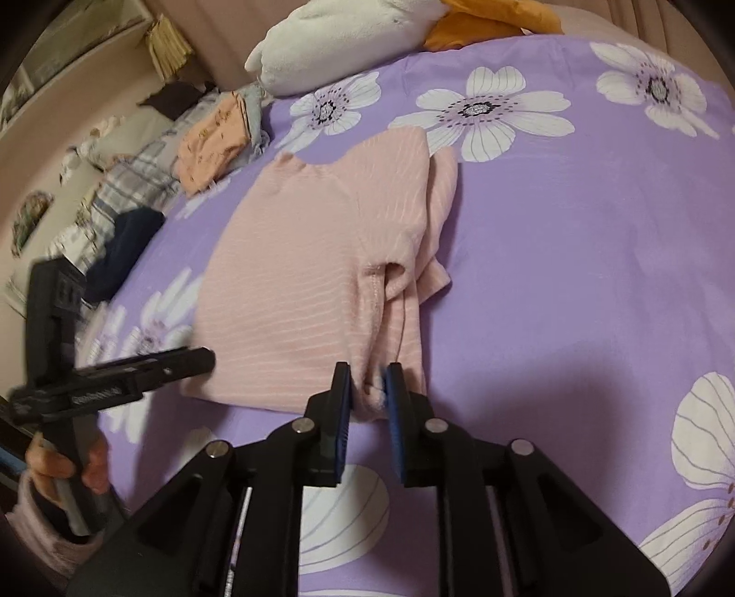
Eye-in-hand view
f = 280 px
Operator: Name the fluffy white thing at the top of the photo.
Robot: A plush toy or cushion, by its look
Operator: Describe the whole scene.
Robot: A folded pale pink garment lies on a purple bed covering with large white flowers, with black gripper jaws in front of it. A white plush-looking item and something orange lie at the far edge, and assorted clothes and fabrics are piled on the left. At the lower left, a hand holds another black device.
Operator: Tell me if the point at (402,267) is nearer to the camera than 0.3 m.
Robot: yes
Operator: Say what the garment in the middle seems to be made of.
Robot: It seems to be made of a soft, ribbed knit fabric.
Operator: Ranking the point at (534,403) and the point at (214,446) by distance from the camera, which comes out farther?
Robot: the point at (534,403)
